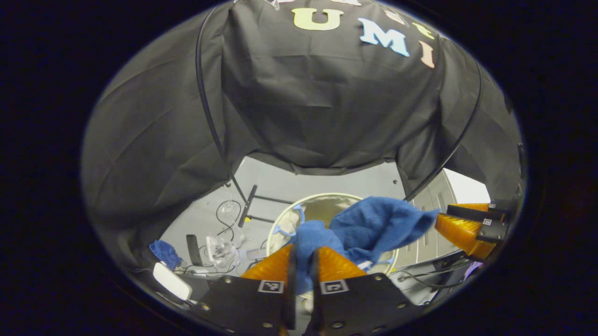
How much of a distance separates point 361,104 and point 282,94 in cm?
42.4

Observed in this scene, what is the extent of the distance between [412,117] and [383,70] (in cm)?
39.8

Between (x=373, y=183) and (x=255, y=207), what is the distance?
37.63 inches

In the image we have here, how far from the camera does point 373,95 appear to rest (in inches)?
24.12

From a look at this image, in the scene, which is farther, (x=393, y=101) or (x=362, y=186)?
(x=362, y=186)

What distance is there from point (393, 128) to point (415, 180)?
74.6 centimetres

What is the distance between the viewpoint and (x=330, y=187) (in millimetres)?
1079

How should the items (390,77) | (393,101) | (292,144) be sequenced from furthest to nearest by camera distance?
(292,144) → (393,101) → (390,77)

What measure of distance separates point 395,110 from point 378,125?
6.27 inches

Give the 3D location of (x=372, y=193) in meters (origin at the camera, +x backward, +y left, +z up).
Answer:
(-1.097, -0.593, -0.221)

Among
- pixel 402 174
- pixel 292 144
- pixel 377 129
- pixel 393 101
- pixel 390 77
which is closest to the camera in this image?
pixel 390 77

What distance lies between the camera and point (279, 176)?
108.2cm

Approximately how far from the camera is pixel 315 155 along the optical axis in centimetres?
102.7

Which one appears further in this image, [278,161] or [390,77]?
[278,161]

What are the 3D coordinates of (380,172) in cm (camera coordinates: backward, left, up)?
(-122.1, -73.8, -3.1)

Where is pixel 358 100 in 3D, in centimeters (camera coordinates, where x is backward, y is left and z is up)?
(-65.3, -30.5, 40.8)

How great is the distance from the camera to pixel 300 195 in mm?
1024

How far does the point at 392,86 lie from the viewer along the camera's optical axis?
21.11 inches

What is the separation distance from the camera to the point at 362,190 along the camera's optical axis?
110.1cm

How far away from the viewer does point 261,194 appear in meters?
1.00

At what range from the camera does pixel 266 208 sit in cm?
95.4

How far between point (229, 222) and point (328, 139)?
2.971 ft

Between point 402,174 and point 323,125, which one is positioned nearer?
point 323,125
